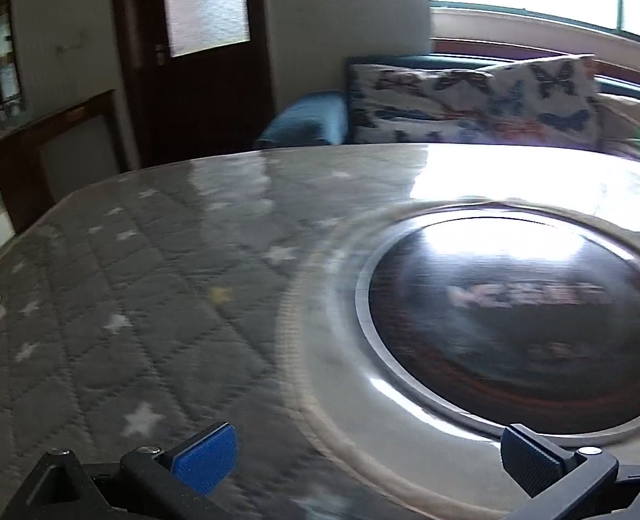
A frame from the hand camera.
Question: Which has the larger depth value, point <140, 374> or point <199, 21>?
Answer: point <199, 21>

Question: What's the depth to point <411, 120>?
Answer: 1.624 meters

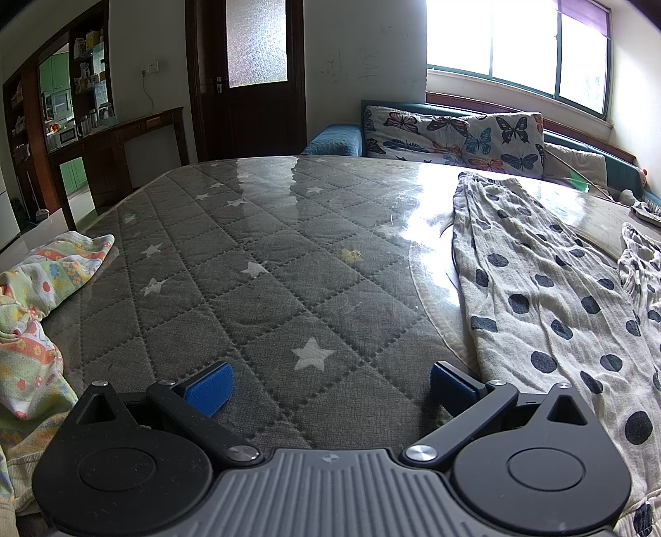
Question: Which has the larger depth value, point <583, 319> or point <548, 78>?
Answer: point <548, 78>

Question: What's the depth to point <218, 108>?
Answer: 2.002 meters

